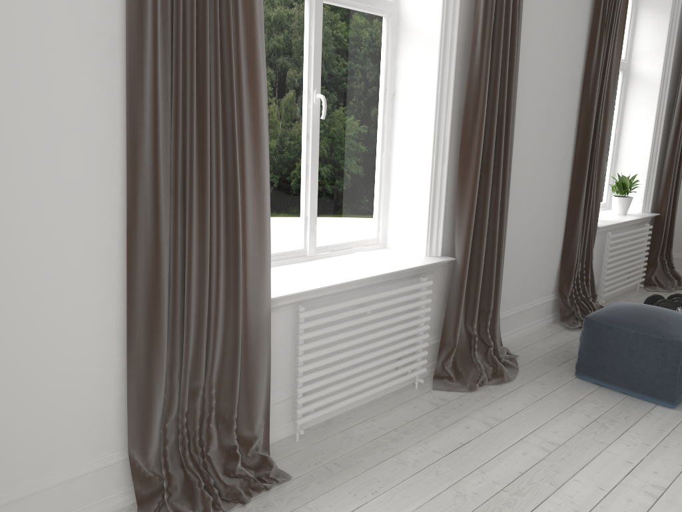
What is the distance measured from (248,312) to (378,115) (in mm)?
1516

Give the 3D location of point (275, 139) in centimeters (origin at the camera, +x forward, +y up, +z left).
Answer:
(274, 54, 30)

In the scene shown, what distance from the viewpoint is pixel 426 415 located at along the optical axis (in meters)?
2.84

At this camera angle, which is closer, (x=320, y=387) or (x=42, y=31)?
(x=42, y=31)

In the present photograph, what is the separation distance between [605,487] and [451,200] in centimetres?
155

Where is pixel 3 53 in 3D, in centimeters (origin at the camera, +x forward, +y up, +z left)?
(161, 55, 92)

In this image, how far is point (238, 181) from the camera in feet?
6.65

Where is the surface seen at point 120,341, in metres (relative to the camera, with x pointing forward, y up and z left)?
(1.99, -0.29, 0.74)

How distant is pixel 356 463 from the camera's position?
2417 millimetres

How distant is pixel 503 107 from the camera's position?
3.09m

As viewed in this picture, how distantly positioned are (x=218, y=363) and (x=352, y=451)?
745mm

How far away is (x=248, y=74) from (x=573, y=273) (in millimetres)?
3055

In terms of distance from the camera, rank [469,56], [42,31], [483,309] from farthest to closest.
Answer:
[483,309]
[469,56]
[42,31]

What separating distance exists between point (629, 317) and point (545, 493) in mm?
1319

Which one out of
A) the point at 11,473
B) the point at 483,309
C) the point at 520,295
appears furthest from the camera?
the point at 520,295

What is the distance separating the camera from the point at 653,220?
549 centimetres

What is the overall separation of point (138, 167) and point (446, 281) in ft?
6.31

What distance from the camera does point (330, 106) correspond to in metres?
2.93

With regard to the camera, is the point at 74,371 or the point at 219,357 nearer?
the point at 74,371

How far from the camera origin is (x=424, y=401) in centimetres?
299

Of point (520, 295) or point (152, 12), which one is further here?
point (520, 295)

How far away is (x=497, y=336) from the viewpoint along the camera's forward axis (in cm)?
339

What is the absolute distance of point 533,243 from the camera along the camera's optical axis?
3.92 meters
